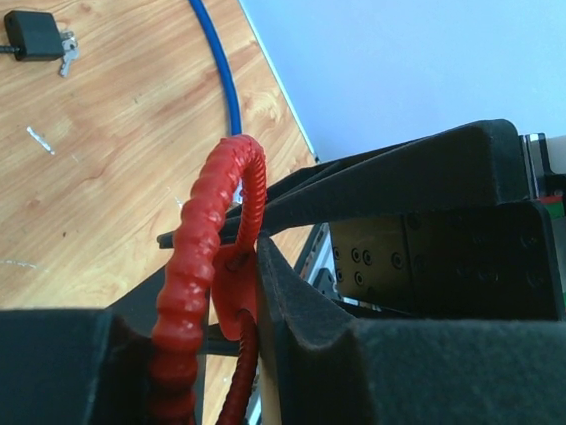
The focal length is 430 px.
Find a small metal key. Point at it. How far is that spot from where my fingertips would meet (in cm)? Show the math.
Where the fingertips would meet: at (234, 243), depth ≈ 14.9 cm
Small metal key: at (68, 39), depth ≈ 34.4 cm
Ahead = object depth - fingertip depth = 34.4 - 14.9 = 19.5 cm
Right of the fingertips ≈ -13.4 cm
Down from the fingertips ≈ -13.9 cm
Distance = sqrt(ahead^2 + right^2 + down^2) = sqrt(19.5^2 + (-13.4)^2 + (-13.9)^2) = 27.4 cm
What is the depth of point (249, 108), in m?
0.552
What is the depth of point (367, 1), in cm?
60.4
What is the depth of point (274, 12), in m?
0.664
